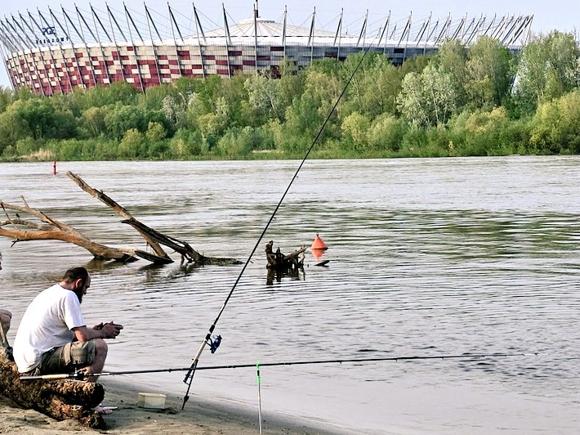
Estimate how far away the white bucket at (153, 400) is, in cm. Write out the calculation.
Opposite edges: (137, 400), (166, 402)
Physical size ≈ 22.6 cm
Apparent size = √((166 - 137)² + (402 - 400)²) = 29 px
Focal length ≈ 1110 px
Depth = focal length × physical size / apparent size = 1110 × 22.6 / 29 = 865.0 cm
